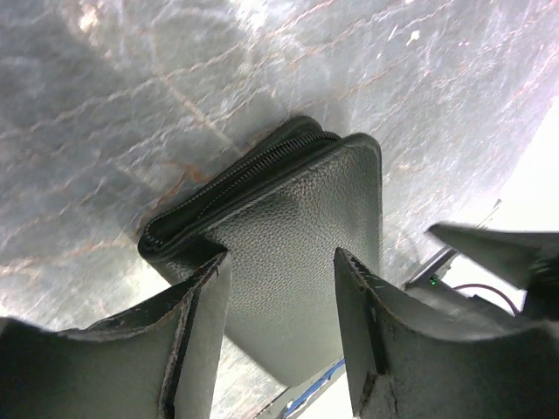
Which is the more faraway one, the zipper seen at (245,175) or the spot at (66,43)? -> zipper seen at (245,175)
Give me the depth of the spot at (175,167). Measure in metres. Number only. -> 0.130
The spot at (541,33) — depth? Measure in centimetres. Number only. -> 33.2
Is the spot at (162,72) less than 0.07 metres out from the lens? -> Nope.
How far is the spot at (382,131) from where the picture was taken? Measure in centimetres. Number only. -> 22.2
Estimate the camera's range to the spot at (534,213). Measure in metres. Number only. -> 0.680
